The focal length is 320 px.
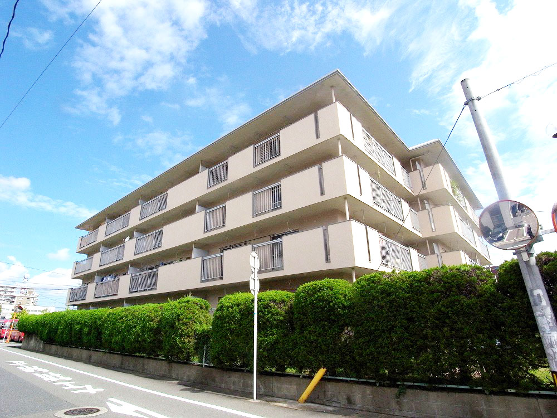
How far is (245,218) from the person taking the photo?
44.9 feet

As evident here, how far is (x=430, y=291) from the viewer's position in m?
5.52

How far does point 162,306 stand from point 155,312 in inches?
11.5

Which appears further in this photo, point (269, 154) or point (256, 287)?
point (269, 154)

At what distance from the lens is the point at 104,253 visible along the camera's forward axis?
24.2 metres

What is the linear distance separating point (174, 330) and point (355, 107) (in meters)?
11.3

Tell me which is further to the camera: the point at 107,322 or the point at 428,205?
the point at 428,205

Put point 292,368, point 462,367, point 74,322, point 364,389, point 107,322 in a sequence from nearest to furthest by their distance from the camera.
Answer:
1. point 462,367
2. point 364,389
3. point 292,368
4. point 107,322
5. point 74,322

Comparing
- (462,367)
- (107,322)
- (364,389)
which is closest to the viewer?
(462,367)

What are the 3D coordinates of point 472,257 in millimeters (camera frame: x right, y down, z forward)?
(13147, 3301, 21375)

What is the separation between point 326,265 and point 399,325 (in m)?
4.66

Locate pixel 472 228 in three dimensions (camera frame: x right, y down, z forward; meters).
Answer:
(13.34, 1.32, 21.69)

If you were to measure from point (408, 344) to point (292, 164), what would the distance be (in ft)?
30.4

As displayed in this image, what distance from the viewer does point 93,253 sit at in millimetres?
29422

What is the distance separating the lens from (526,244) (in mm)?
3766

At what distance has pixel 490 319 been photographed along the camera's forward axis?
4.86 m

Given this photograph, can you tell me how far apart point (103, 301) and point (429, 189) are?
2283 centimetres

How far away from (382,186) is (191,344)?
9.48m

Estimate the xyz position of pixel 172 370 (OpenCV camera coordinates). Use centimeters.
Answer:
(-335, 511, 996)

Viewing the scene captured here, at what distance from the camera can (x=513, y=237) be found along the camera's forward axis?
3.85 m

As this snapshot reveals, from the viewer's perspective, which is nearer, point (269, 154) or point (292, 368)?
point (292, 368)

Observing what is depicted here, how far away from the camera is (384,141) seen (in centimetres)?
1627

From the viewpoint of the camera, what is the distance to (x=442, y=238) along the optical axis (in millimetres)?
16125
